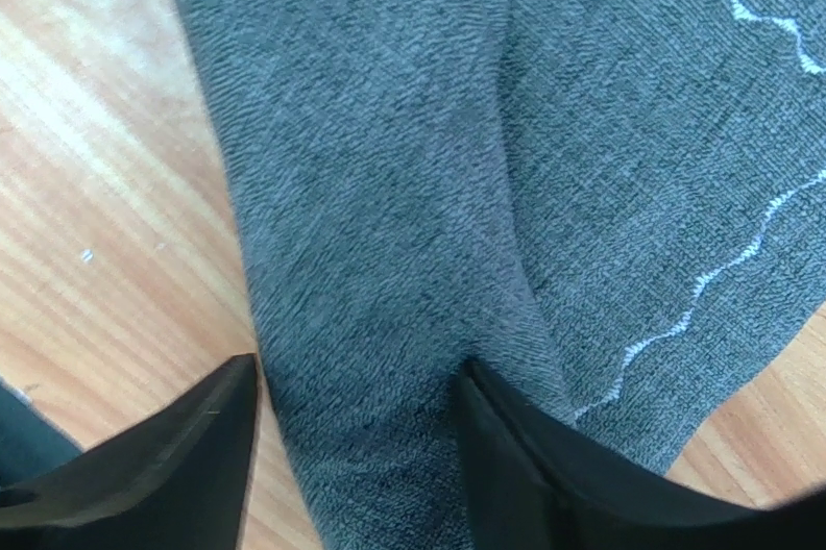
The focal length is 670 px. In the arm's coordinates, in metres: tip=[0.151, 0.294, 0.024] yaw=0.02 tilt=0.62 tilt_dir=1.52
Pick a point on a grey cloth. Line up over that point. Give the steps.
Grey cloth: pixel (577, 167)
Going straight down, the gripper lands at: (355, 376)
Offset right in the image ≈ 0.050 m
Offset up in the image ≈ 0.045 m
Image right, in the arm's axes = (cos(yaw), sin(yaw)) = (cos(0.02), sin(0.02)) = (1.000, 0.020)
Image up, in the arm's axes = (-sin(yaw), cos(yaw)) = (-0.020, 1.000)
Move = offset right · image right + offset up · image up = 0.050 · (1.000, 0.020) + 0.045 · (-0.020, 1.000) = (0.049, 0.046) m
New position = tip + move = (0.151, 0.294) + (0.049, 0.046) = (0.200, 0.340) m
Distance to move = √(0.049² + 0.046²) = 0.067 m
Lined up to begin with (within 0.02 m)? 0.067 ≥ 0.02, so no
